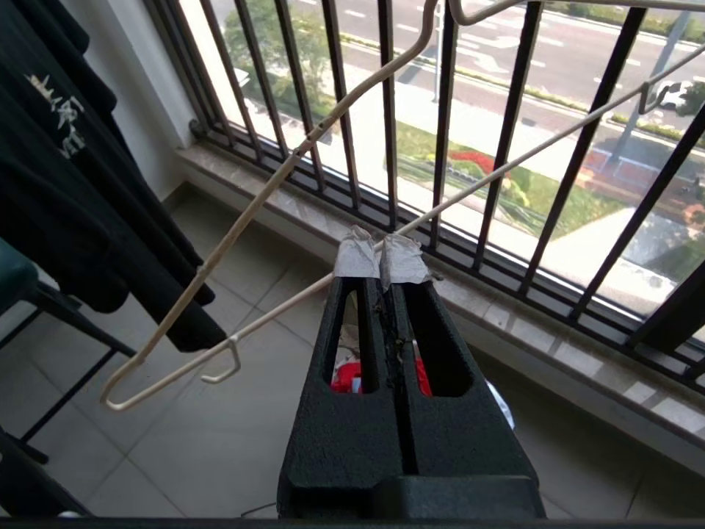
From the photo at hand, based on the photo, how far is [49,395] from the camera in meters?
1.54

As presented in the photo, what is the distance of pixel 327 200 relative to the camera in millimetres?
1396

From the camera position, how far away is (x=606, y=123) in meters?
0.73

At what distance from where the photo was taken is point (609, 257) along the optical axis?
90.5cm

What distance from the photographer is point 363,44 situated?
35.84 inches

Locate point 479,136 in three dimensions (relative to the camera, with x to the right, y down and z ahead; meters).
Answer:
(0.238, -0.241, 0.908)

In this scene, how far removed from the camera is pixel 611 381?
1.07 meters

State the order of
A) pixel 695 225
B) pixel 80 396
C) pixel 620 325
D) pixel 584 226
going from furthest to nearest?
pixel 80 396 > pixel 620 325 > pixel 584 226 > pixel 695 225

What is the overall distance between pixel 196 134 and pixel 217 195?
0.748ft

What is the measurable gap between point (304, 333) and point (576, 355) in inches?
30.99

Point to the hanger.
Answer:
[276,184]

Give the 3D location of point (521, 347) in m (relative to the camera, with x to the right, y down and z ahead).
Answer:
(0.407, 0.198, 1.165)

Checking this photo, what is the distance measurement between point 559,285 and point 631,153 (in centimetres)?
46.6

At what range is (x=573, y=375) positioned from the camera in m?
1.11

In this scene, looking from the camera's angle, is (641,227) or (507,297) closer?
(641,227)

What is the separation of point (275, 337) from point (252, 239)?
1.308ft

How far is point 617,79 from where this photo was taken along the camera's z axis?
2.161ft

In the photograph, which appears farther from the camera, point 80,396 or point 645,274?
point 80,396
